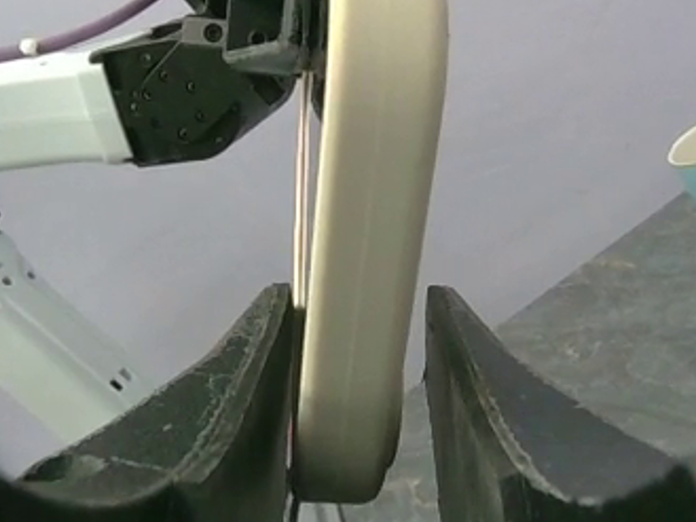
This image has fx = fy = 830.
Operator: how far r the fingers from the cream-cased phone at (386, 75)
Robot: The distance separating the cream-cased phone at (386, 75) from the fingertips is 6.2 cm.
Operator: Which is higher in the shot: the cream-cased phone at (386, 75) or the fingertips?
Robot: In the shot, the cream-cased phone at (386, 75) appears higher than the fingertips.
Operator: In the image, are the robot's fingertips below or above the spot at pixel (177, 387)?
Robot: The robot's fingertips appear above the spot at pixel (177, 387) in the image.
